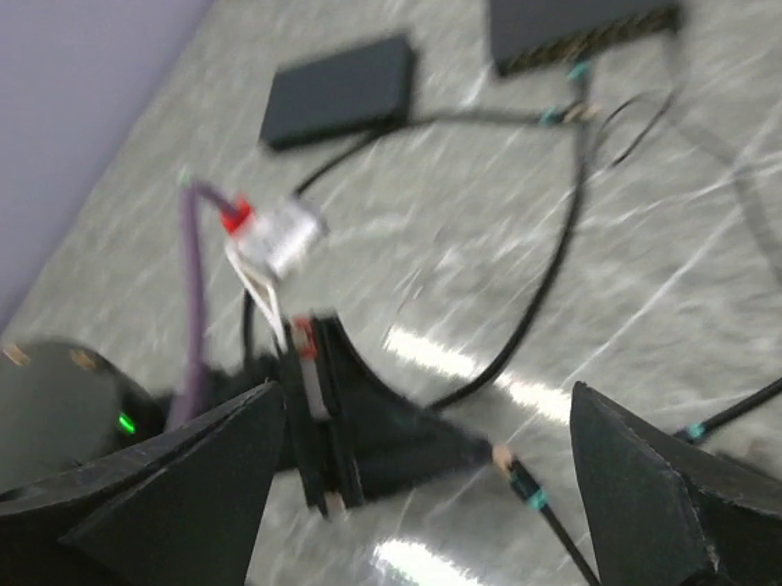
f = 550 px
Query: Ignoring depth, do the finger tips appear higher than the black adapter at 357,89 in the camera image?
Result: Nope
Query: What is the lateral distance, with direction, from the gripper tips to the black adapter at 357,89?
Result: Left: 8.0 centimetres
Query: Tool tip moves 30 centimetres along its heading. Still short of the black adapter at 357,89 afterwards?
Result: Yep
